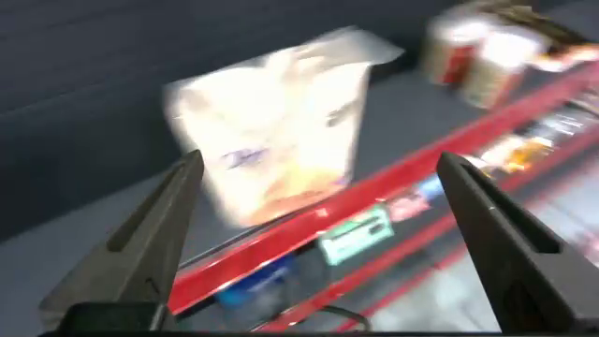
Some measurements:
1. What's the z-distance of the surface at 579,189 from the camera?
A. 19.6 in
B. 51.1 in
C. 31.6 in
B. 51.1 in
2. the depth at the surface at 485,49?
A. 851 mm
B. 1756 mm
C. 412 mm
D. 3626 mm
C. 412 mm
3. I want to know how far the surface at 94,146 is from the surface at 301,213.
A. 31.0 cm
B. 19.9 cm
A. 31.0 cm
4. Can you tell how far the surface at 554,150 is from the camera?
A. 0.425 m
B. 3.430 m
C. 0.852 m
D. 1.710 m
C. 0.852 m
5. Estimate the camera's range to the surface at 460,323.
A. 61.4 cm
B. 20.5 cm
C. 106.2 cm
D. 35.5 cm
C. 106.2 cm
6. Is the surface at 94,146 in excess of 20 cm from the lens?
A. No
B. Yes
B. Yes
